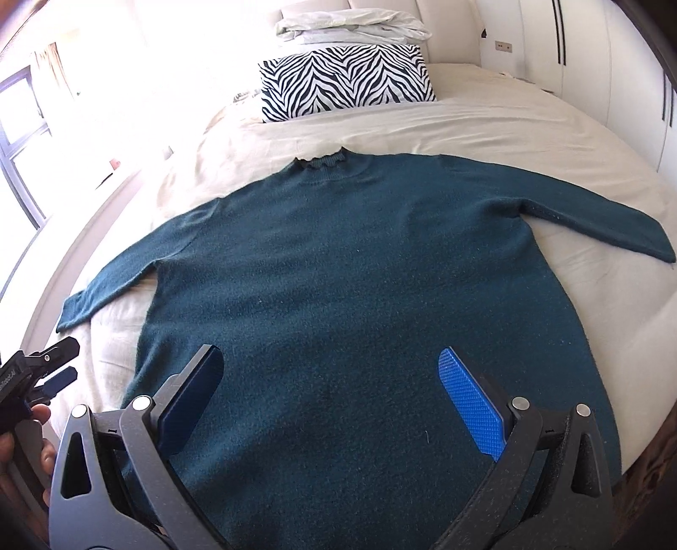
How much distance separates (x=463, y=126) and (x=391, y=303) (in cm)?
50.5

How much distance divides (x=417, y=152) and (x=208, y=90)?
1.861 m

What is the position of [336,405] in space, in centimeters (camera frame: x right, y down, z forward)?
(0.7, 11.7, 20.6)

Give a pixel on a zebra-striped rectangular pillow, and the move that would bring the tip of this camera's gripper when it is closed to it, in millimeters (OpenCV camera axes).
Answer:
(347, 83), offset (60, -658, 563)

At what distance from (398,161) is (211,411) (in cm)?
46.5

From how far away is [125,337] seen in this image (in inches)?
12.67

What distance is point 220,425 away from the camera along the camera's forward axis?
21.0cm

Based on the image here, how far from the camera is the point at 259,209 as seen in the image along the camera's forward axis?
1.399 ft

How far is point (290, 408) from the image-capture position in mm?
211

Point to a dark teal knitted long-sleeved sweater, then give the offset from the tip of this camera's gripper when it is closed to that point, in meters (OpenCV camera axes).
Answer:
(360, 275), offset (0.034, -0.032, 0.161)

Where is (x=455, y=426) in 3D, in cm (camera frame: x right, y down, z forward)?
(10.4, 12.7, 16.8)

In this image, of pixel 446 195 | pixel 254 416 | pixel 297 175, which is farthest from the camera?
pixel 297 175

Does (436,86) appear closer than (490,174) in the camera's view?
No

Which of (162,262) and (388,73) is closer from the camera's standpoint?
(162,262)

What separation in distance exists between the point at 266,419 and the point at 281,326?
0.101 m

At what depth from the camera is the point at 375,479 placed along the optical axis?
0.510 feet

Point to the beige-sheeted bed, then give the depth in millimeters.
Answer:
(529, 140), 401 millimeters

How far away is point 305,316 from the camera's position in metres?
0.274

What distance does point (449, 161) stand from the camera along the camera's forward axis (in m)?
0.398

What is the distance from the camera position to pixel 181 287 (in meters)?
0.352
